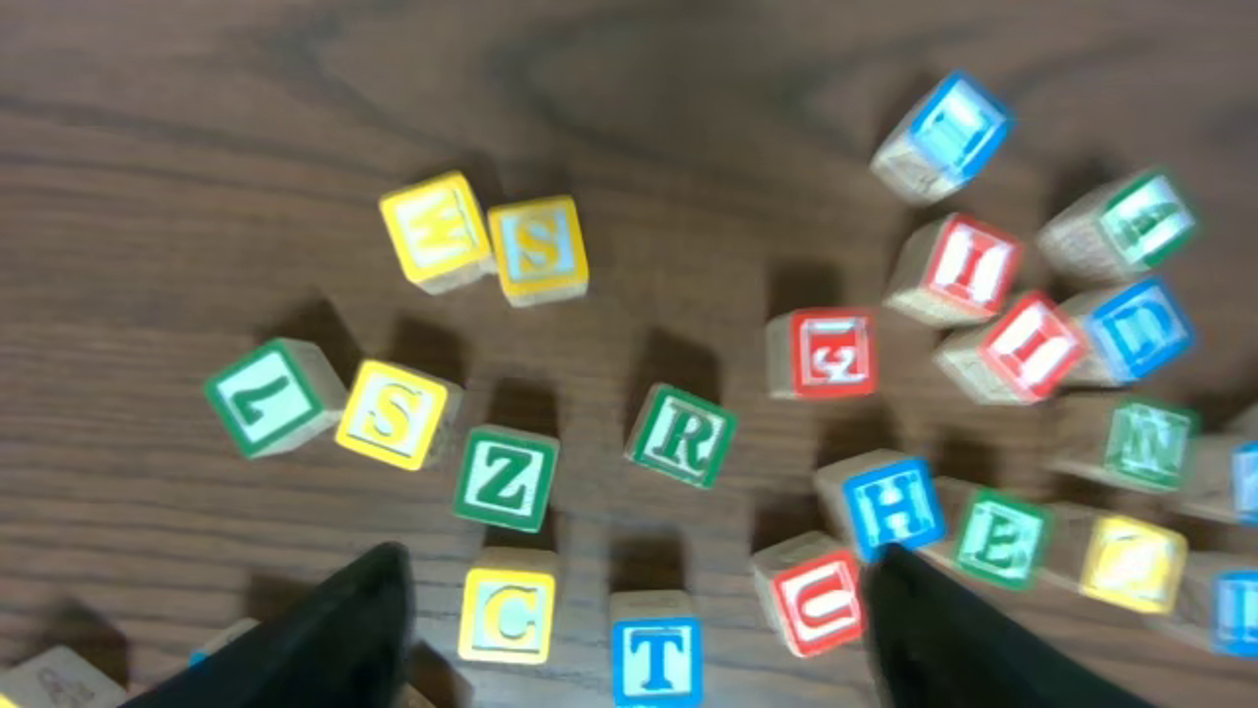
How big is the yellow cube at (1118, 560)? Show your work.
Actual span ~ 3.5 cm
Endpoints: (1087, 551), (1177, 578)
Span in pixels = sqrt((1177 - 1087)**2 + (578 - 551)**2) = 94 px
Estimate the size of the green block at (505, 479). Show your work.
Actual span ~ 3.1 cm
Endpoints: (496, 523), (516, 431)
Span in pixels = sqrt((516 - 496)**2 + (523 - 431)**2) = 94 px
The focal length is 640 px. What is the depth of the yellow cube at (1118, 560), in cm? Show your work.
Depth = focal length * actual span / span in pixels = 640 * 3.5 / 94 = 23.8 cm
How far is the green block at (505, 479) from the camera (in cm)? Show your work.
Depth = focal length * actual span / span in pixels = 640 * 3.1 / 94 = 21.1 cm
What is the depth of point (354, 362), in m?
0.242
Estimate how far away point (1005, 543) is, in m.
0.226
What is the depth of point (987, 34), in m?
0.271
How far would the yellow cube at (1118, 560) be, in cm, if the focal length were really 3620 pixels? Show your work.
Depth = focal length * actual span / span in pixels = 3620 * 3.5 / 94 = 134.8 cm
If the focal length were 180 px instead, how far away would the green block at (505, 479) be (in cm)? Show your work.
Depth = focal length * actual span / span in pixels = 180 * 3.1 / 94 = 5.9 cm
